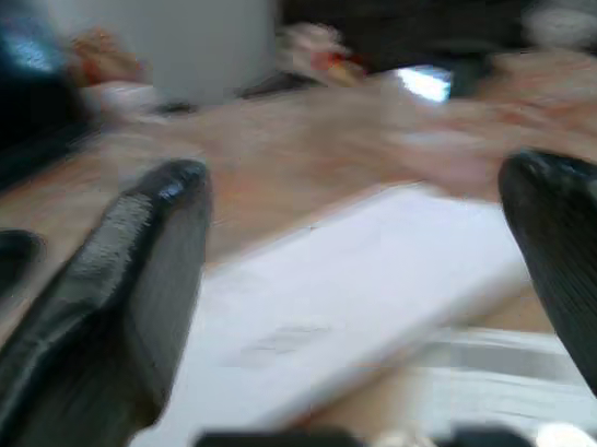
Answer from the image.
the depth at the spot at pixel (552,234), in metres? About 0.078 m.
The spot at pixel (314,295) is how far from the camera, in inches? 8.7 in.
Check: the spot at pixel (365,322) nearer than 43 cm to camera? yes
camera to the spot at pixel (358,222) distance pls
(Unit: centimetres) Estimated at 28.0 cm.
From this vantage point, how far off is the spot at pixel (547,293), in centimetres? That's 8.3 cm.
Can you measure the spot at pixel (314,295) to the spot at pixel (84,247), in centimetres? My estimate is 16.6 cm.
